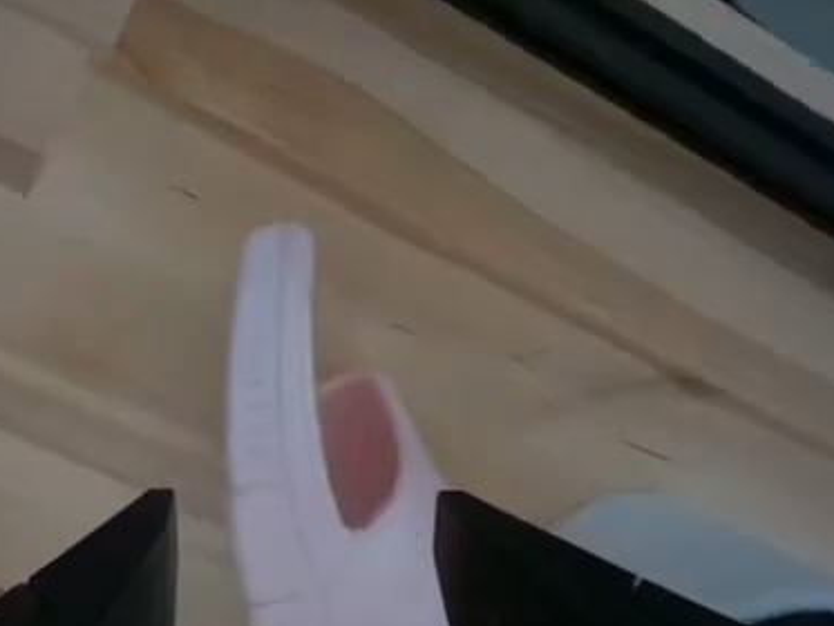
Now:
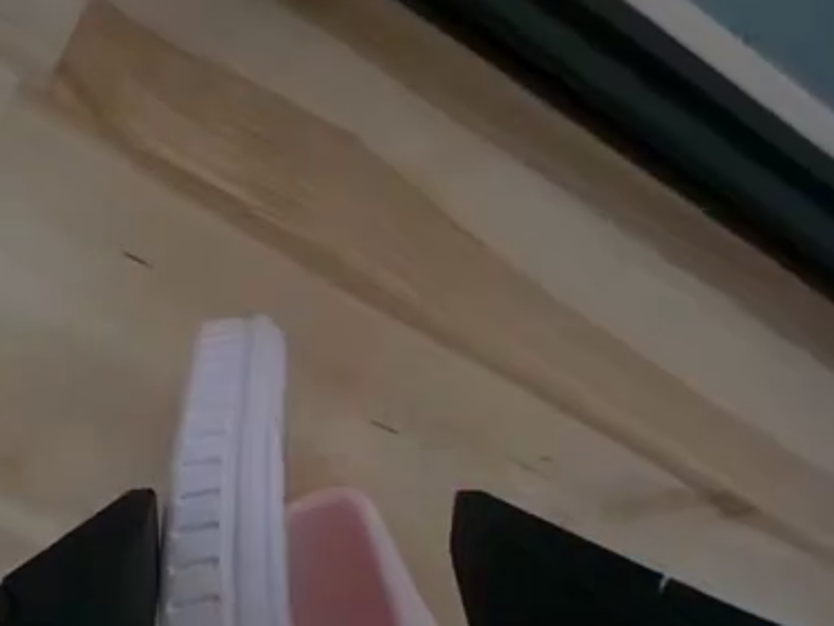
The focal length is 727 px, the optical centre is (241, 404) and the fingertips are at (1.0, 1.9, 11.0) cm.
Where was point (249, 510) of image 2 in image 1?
[288, 372]
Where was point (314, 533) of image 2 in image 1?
[342, 404]
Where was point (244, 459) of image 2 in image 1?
[283, 336]
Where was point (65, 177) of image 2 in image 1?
[128, 131]
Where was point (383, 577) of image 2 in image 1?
[394, 431]
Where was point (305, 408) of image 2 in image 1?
[330, 311]
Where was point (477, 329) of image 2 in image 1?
[473, 245]
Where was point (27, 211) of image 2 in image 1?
[99, 159]
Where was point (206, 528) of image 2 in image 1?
[256, 385]
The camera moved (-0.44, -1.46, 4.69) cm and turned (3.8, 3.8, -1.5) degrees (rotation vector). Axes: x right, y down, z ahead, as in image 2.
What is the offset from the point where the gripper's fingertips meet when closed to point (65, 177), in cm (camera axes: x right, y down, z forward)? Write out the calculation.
Match in image 1: (128, 131)
Lens distortion: small
Corrected for the turn = (128, 131) rotated by (-3.8, -3.8, 1.5) degrees = (88, 178)
Parallax in x = 88 − 65 = 23 px
Pixels from centre = 88 − 241 = -153 px
Depth = (focal length × move right − pixels from centre × move ahead) ÷ parallax = (727 × (-0.44) − (-153) × 4.69) ÷ 23 = (-319.88 − (-717.57)) ÷ 23 = 397.69 ÷ 23 = 17.3 cm
Right of the camera = (x − centre x) × depth ÷ focal length = (65 − 241) × 17.3 ÷ 727 = -4.2 cm
Down from the camera = (y − centre y) × depth ÷ focal length = (177 − 404) × 17.3 ÷ 727 = -5.4 cm
Offset = (right, down, depth) − fingertips = (-4.2, -5.4, 17.3) − (1.0, 1.9, 11.0) = (-5.2, -7.3, 6.3) cm
Would the fingertips close on that exact spot? no
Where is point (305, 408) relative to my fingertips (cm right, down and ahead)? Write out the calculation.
Match in image 1: (330, 311)
Lens distortion: small
Corrected for the turn = (330, 311) rotated by (-3.8, -3.8, 1.5) degrees = (283, 362)
Parallax in y = 362 − 408 = -46 px
Pixels from centre = 362 − 404 = -42 px
Depth = (focal length × move down − pixels from centre × move ahead) ÷ parallax = (727 × (-1.46) − (-42) × 4.69) ÷ (-46) = (-1061.42 − (-196.98)) ÷ (-46) = -864.44 ÷ (-46) = 18.8 cm
Right of the camera = (x − centre x) × depth ÷ focal length = (305 − 241) × 18.8 ÷ 727 = 1.7 cm
Down from the camera = (y − centre y) × depth ÷ focal length = (408 − 404) × 18.8 ÷ 727 = 0.1 cm
Offset = (right, down, depth) − fingertips = (1.7, 0.1, 18.8) − (1.0, 1.9, 11.0) = (0.7, -1.8, 7.8) cm
Would the fingertips close on that exact spot? no
